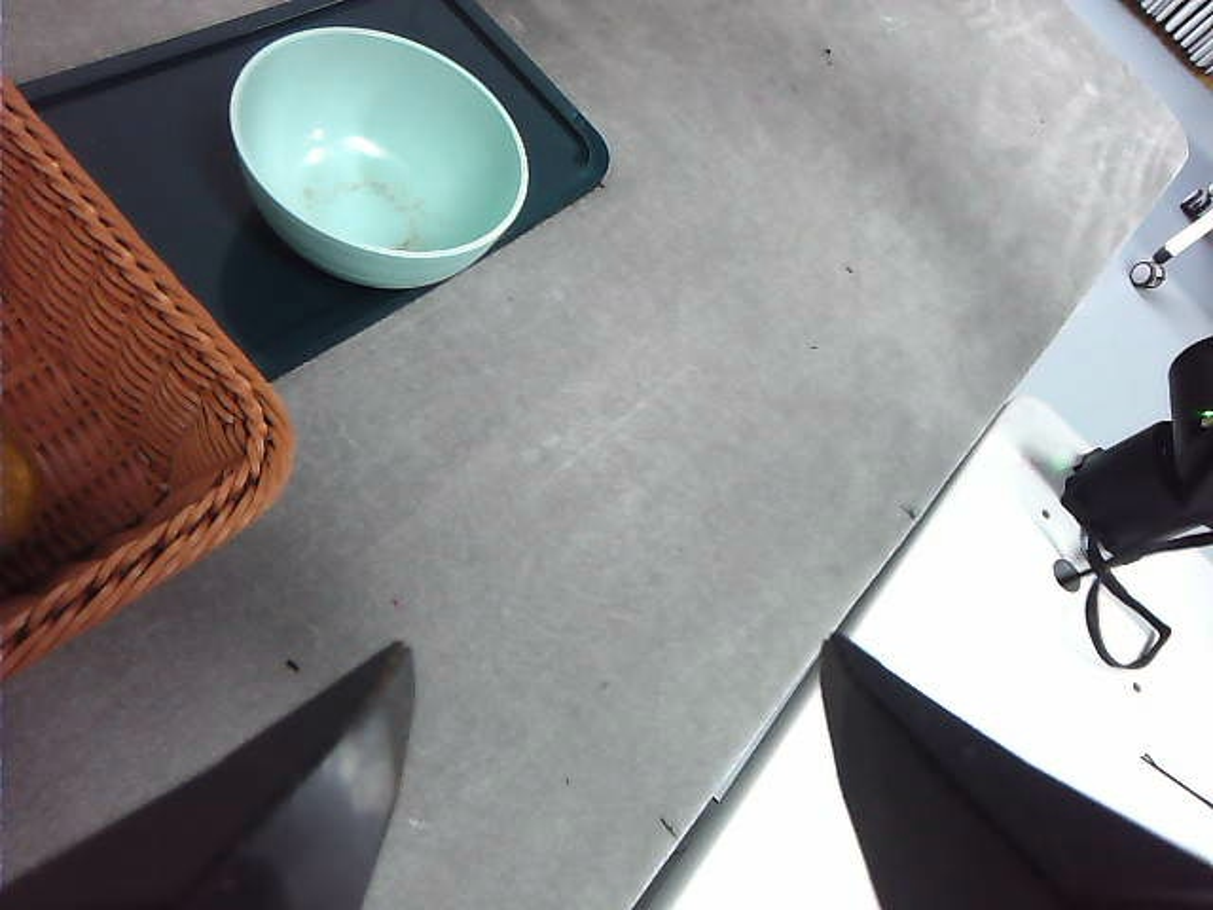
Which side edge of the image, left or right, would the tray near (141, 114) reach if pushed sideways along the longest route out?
Right
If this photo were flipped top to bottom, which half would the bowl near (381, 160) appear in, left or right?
Left
